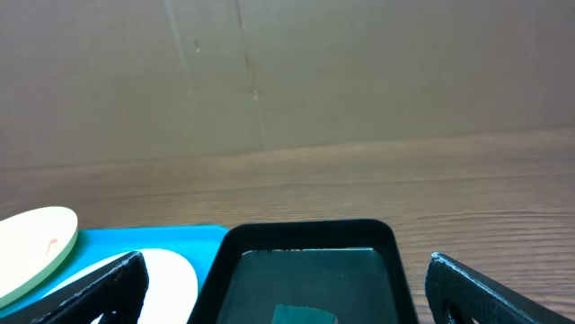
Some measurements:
Q: By how much, and which way, is the black tray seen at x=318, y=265 off to the side of the gripper, in cm? No need to be exact. Tell me briefly.
A: 4 centimeters right to line up with the black tray.
Q: Up-down offset from the TCP line to the green sponge, per the wrist camera, in cm? No need to be exact. Tell me briefly.
A: Around 15 centimeters down, I think.
Q: The black tray: how far in front of the fingers, along the direction the hand points, in cm? No need to be exact. Tell me briefly.
A: 18 centimeters along the approach axis.
